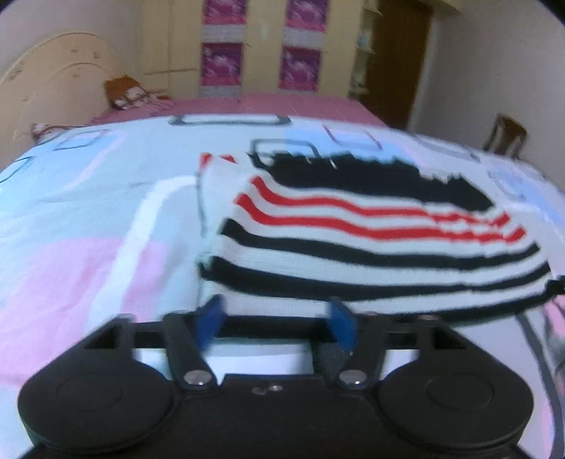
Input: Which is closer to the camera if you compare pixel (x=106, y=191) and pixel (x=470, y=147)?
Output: That would be pixel (x=106, y=191).
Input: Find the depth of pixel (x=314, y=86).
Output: The depth is 2.32m.
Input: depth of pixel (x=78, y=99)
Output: About 0.97m from the camera.
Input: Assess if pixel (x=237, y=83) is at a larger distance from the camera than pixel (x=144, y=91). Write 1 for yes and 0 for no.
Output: 1
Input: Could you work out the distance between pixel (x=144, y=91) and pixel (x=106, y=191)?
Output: approx 1.87m
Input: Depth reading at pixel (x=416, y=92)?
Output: Somewhere near 2.79m.
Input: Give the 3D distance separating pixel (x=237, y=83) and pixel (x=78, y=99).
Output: approx 1.61m
